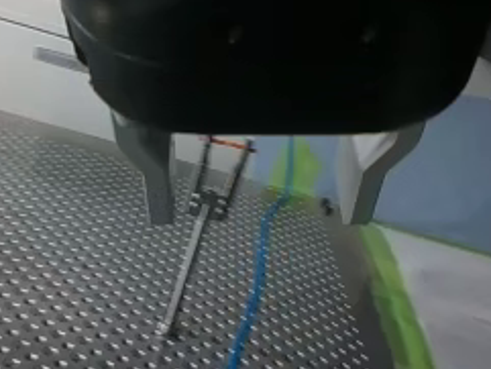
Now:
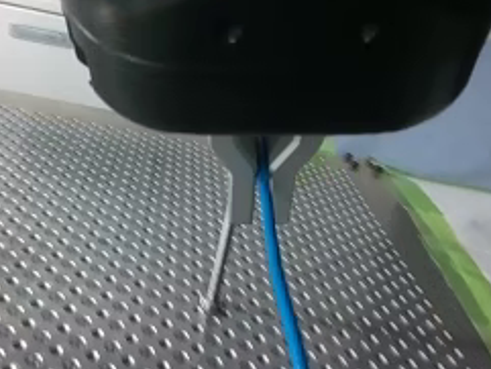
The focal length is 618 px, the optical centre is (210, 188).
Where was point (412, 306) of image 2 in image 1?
[344, 345]
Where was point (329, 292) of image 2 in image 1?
[273, 326]
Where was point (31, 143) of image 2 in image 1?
[38, 170]
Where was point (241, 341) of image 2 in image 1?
[186, 363]
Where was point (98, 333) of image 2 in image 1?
[67, 345]
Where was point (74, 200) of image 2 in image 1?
[66, 227]
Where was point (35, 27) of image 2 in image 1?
[58, 52]
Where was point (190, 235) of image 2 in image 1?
[162, 266]
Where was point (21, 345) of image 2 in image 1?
[2, 350]
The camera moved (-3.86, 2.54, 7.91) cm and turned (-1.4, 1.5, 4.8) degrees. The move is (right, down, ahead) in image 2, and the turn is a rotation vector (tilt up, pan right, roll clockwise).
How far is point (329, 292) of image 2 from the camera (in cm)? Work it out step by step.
Match in image 1: (273, 326)
Lens distortion: small
Without the rotation = (273, 326) rotated by (1.4, -1.5, -4.8) degrees = (267, 305)
Parallax in x = 267 - 329 = -62 px
Pixels from centre = 267 - 210 = 57 px
Depth = (focal length * move right - pixels from centre * move ahead) / parallax = (618 * (-3.86) - 57 * 7.91) / (-62) = (-2385.48 - 450.87) / (-62) = -2836.35 / (-62) = 45.7 cm
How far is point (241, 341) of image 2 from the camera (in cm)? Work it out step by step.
Match in image 1: (186, 363)
Lens distortion: small
Without the rotation = (186, 363) rotated by (1.4, -1.5, -4.8) degrees = (184, 349)
Parallax in x = 184 - 241 = -57 px
Pixels from centre = 184 - 210 = -26 px
Depth = (focal length * move right - pixels from centre * move ahead) / parallax = (618 * (-3.86) - (-26) * 7.91) / (-57) = (-2385.48 - (-205.66)) / (-57) = -2179.82 / (-57) = 38.2 cm
